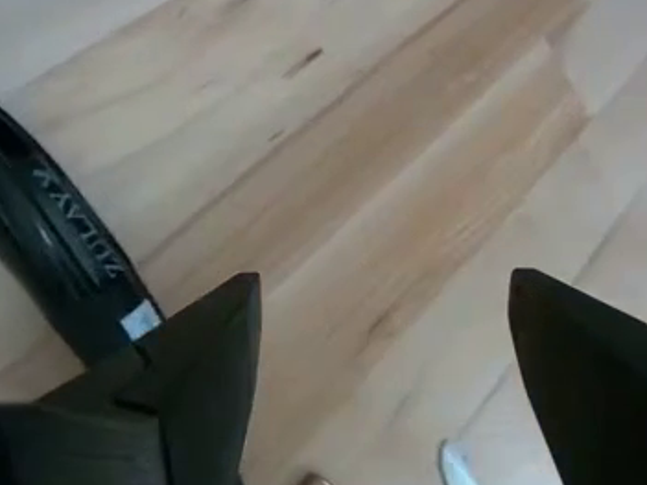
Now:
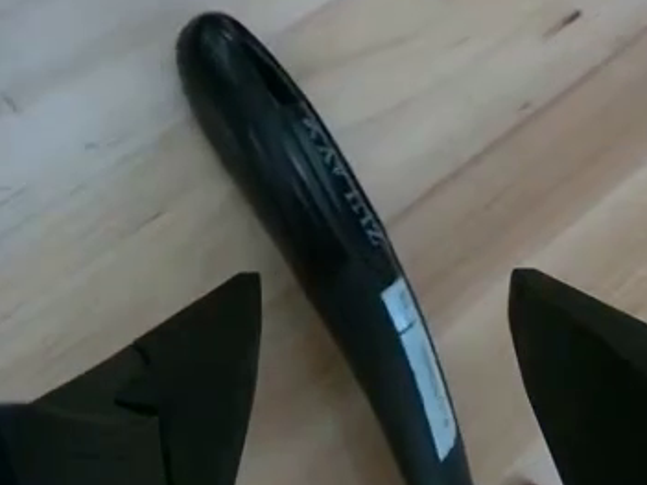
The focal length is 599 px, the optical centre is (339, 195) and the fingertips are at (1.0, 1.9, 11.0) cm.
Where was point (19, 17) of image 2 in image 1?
out of view
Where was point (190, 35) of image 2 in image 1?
out of view
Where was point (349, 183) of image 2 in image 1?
[87, 223]
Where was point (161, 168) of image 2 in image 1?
out of view
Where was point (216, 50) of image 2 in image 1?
out of view
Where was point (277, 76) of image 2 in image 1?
[11, 131]
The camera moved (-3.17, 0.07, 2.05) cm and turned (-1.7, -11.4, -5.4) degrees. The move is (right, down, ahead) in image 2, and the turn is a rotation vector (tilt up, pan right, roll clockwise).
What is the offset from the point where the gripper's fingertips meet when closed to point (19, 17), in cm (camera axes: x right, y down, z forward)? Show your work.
In image 1: out of view, so can't triangulate
Estimated depth ~ 12.3 cm
Right of the camera = (x - centre x) * depth / focal length = (19 - 339) * 12.3 / 599 = -6.6 cm
Down from the camera = (y - centre y) * depth / focal length = (17 - 195) * 12.3 / 599 = -3.7 cm
From the fingertips = (right, down, depth) - fingertips = (-6.6, -3.7, 12.3) - (1.0, 1.9, 11.0) = (-7.6, -5.6, 1.3) cm
Is that point where the fingertips would close? no
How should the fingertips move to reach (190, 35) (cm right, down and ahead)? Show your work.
In image 1: out of view, so can't triangulate
Estimated depth ~ 12.3 cm
Right of the camera = (x - centre x) * depth / focal length = (190 - 339) * 12.3 / 599 = -3.1 cm
Down from the camera = (y - centre y) * depth / focal length = (35 - 195) * 12.3 / 599 = -3.3 cm
From the fingertips = (right, down, depth) - fingertips = (-3.1, -3.3, 12.3) - (1.0, 1.9, 11.0) = (-4.1, -5.2, 1.3) cm
Is that point where the fingertips would close? no
